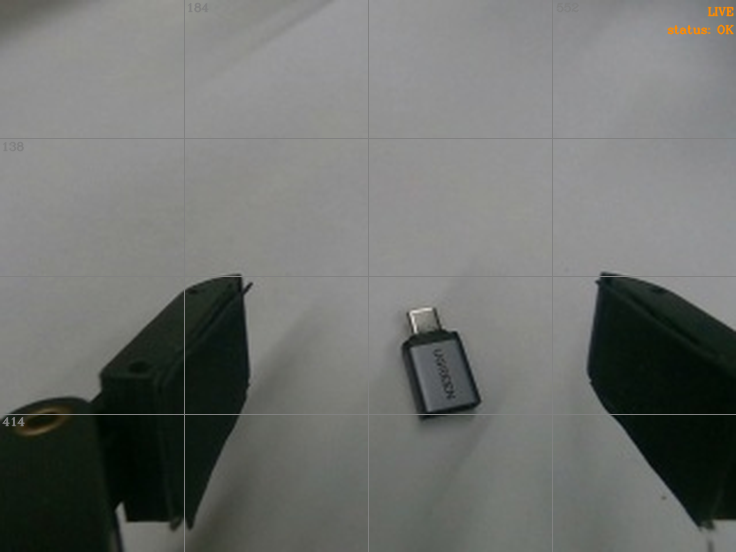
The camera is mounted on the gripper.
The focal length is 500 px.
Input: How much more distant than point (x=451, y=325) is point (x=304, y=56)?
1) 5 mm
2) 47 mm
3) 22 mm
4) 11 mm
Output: 2
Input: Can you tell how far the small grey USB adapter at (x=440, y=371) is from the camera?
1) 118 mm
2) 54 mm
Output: 1
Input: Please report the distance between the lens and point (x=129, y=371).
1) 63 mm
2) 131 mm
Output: 1
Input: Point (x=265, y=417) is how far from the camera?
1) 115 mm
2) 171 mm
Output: 1
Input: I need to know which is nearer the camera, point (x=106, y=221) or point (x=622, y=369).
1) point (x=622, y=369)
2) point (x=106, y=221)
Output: 1
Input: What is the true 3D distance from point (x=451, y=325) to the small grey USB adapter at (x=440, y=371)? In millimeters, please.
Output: 17 mm
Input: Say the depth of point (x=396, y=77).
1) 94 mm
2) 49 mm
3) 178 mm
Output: 3
